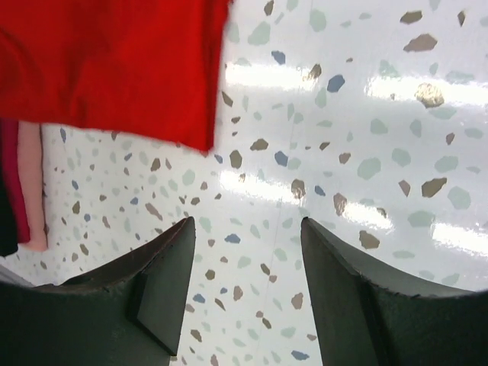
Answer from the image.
The red cloth at x=9, y=126 is on the left or the right of the end effector? left
Along the approach axis only, how far from the fingertips to the red cloth at x=9, y=126? around 0.25 meters
